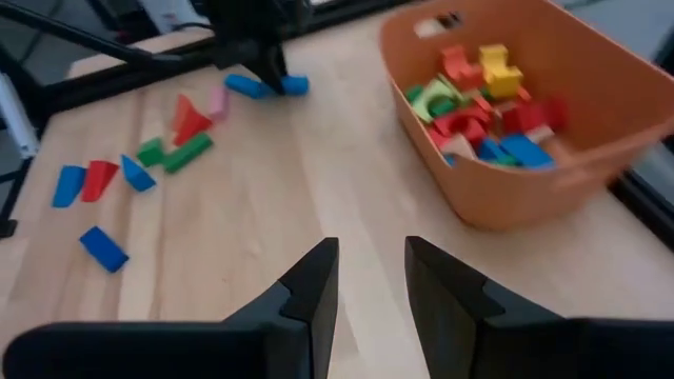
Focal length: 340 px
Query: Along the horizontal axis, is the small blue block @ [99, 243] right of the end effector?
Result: no
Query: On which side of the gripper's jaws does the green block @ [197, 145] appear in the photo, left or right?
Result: left
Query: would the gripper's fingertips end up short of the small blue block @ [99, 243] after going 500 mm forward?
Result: no
